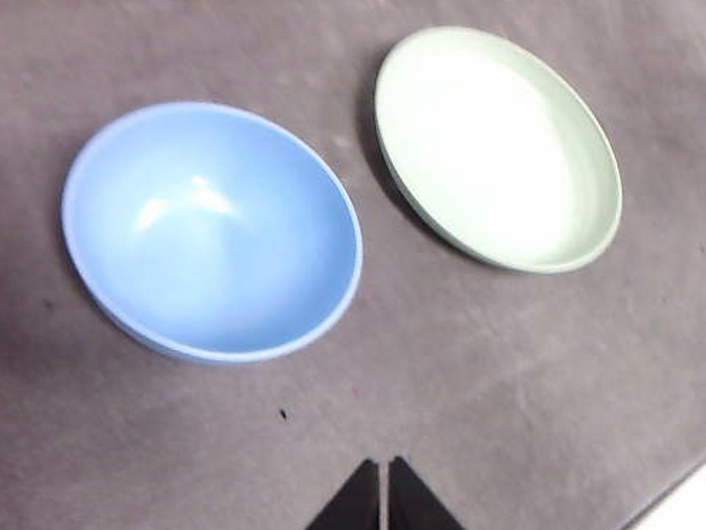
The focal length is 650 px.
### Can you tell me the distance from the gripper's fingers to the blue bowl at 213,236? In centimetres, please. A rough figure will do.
Around 26 centimetres, I'd say.

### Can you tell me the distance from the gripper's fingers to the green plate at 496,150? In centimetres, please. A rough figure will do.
Around 40 centimetres, I'd say.

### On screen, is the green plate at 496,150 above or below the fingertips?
In the picture, the green plate at 496,150 is above the fingertips.

